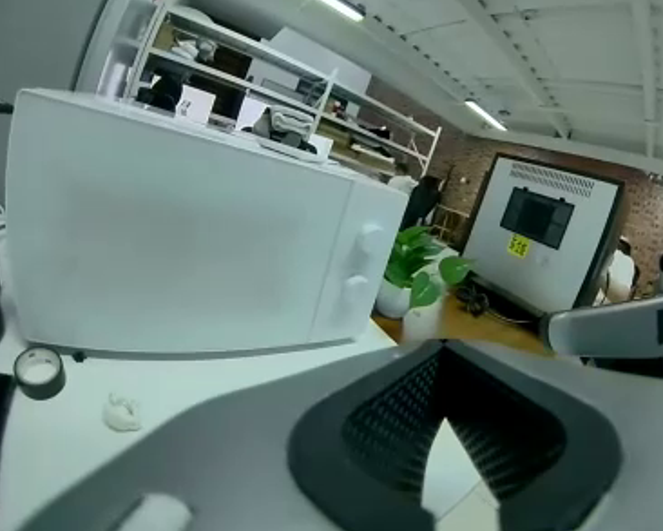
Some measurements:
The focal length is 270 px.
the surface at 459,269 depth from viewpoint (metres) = 0.483
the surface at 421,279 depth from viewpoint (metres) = 0.464
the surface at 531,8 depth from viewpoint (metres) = 1.284
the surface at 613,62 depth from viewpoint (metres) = 1.228
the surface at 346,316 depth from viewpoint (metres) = 0.420
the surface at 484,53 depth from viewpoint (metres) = 2.351
